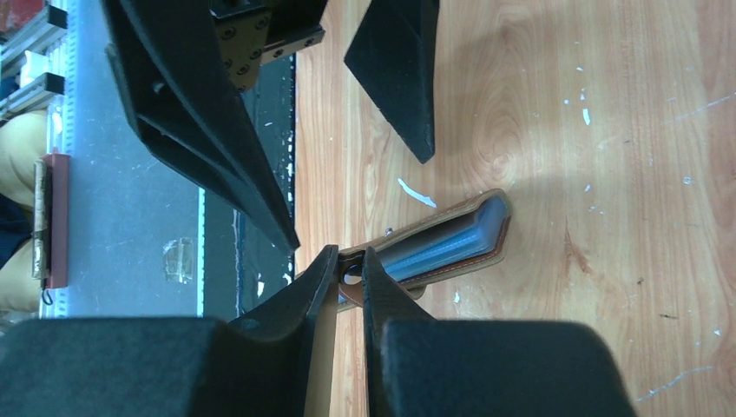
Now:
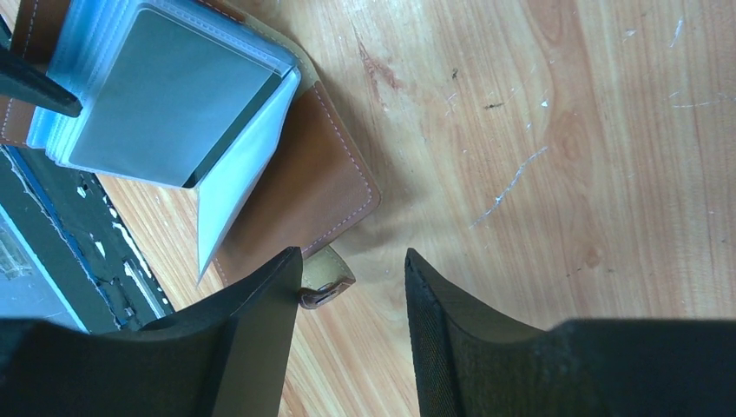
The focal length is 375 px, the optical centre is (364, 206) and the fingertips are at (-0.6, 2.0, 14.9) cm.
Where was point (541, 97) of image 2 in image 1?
[715, 326]
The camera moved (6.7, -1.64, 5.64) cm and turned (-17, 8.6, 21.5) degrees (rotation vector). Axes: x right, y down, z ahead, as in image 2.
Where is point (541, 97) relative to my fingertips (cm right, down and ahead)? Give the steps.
Same point in image 1: (715, 326)
Lens distortion: small
With the camera's turn undone = (715, 326) rotated by (17, -8.6, -21.5) degrees = (620, 96)
Parallax in x = 620 - 541 = 79 px
Pixels from centre = 620 - 364 = 256 px
Depth = (focal length * move right - pixels from centre * move ahead) / parallax = (375 * 6.7 - 256 * 5.64) / 79 = (2512.5 - 1443.84) / 79 = 1068.66 / 79 = 13.5 cm
Right of the camera = (x - centre x) * depth / focal length = (541 - 364) * 13.5 / 375 = 6.4 cm
Down from the camera = (y - centre y) * depth / focal length = (97 - 206) * 13.5 / 375 = -3.9 cm
From the fingertips = (right, down, depth) - fingertips = (6.4, -3.9, 13.5) - (-0.6, 2.0, 14.9) = (7.0, -5.9, -1.4) cm
Between the fingers? no
